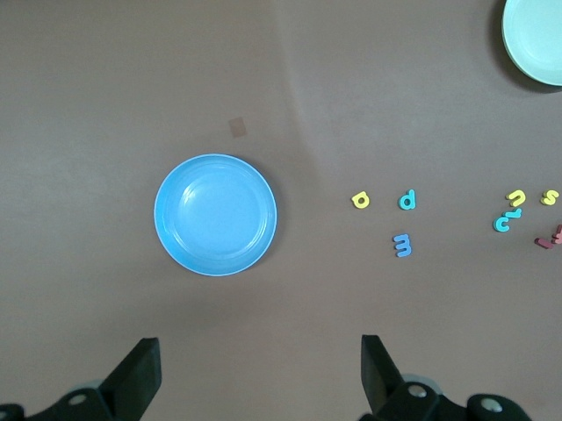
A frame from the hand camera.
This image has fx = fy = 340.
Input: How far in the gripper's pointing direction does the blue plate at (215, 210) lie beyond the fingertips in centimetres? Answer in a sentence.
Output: Along where the gripper points, the separation between its tips and the blue plate at (215, 210) is 40.5 cm.
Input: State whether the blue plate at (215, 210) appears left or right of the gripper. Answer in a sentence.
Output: For alignment with the blue plate at (215, 210), the direction of travel is left.
